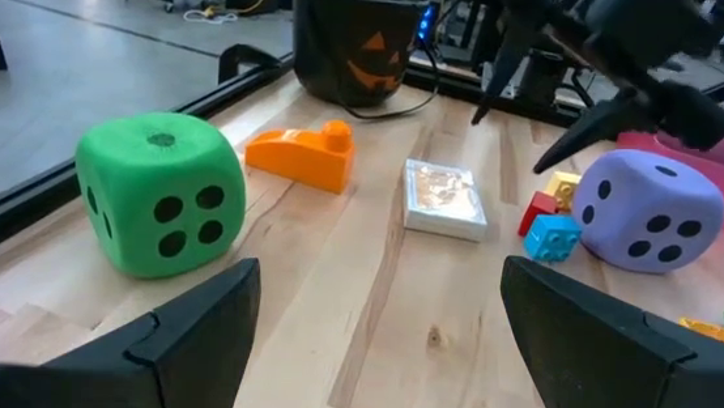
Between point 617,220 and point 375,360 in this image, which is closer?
point 375,360

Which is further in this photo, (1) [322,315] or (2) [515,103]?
(2) [515,103]

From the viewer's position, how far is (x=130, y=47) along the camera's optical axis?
281.8cm

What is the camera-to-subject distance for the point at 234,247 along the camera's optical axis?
11.51 inches

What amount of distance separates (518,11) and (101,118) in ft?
7.28

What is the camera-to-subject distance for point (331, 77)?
0.51 meters

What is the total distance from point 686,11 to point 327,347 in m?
0.26

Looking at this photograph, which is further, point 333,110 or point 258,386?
point 333,110

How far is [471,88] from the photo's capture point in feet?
2.12

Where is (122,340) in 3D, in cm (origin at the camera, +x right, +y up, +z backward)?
(-3.6, -2.1, -6.3)

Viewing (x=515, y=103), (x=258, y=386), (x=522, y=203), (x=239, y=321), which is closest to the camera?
(x=239, y=321)

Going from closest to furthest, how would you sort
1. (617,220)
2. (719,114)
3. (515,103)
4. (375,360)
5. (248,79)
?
1. (375,360)
2. (719,114)
3. (617,220)
4. (248,79)
5. (515,103)

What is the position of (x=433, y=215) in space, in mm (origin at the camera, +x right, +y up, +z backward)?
(57, -9, -344)

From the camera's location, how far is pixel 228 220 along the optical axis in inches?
10.45

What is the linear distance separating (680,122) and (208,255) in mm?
309

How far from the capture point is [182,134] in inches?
9.93

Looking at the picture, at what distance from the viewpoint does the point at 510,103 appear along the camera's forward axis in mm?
638

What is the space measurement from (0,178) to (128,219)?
5.842 ft

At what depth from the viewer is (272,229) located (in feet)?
1.04

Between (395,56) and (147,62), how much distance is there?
105.95 inches

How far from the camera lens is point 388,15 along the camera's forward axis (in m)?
0.47

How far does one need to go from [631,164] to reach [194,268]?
1.134 ft

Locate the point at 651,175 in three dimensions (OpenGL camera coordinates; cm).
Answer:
(22.7, 2.2, -33.8)
